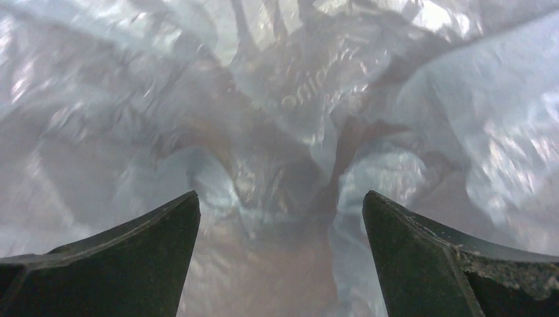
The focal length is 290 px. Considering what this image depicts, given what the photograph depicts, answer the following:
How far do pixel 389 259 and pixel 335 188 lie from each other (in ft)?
0.17

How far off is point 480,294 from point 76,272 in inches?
3.44

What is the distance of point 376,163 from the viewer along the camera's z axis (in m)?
0.16

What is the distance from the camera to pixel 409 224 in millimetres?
96

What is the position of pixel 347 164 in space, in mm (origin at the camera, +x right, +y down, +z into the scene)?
(36, 2, 157)

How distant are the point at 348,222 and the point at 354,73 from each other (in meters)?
0.08

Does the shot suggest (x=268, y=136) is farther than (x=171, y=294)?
Yes

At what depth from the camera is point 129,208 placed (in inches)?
7.25

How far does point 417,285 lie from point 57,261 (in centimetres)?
9.7

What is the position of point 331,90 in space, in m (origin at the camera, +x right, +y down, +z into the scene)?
(0.026, -0.038, 0.153)

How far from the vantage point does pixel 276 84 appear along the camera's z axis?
0.15m

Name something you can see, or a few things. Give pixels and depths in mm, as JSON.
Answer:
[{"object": "trash bag", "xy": [290, 100], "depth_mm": 153}]

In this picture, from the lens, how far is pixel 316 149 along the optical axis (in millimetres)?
155

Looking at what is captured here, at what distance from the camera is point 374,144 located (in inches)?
6.17

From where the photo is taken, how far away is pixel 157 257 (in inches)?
3.92

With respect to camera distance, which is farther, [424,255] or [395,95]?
[395,95]

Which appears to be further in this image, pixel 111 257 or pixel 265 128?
pixel 265 128

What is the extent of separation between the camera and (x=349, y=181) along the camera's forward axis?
0.516ft
